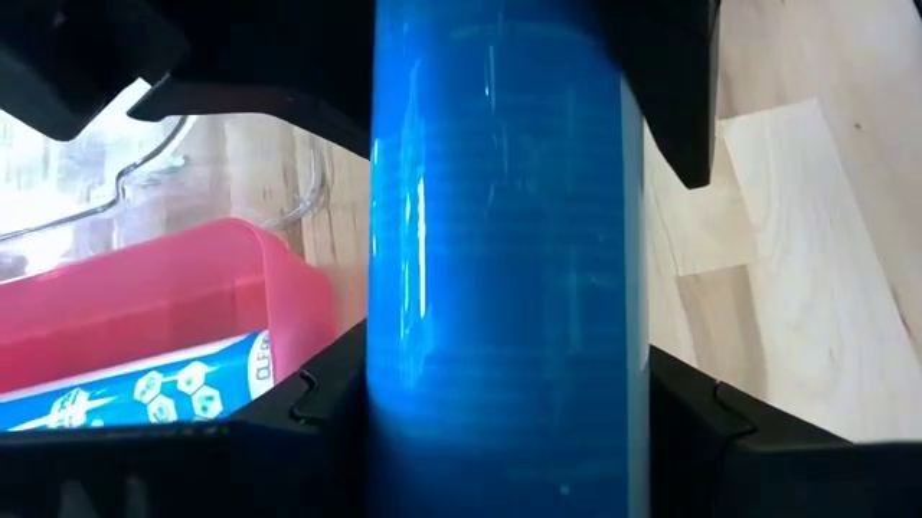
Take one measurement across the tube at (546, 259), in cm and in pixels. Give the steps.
Real span ≈ 3.9 cm
Edges: (370, 259), (643, 259)
Span in pixels = 643 - 370 = 273 px
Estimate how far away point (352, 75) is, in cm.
9.3
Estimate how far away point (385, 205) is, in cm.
6.8
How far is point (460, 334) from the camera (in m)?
0.061
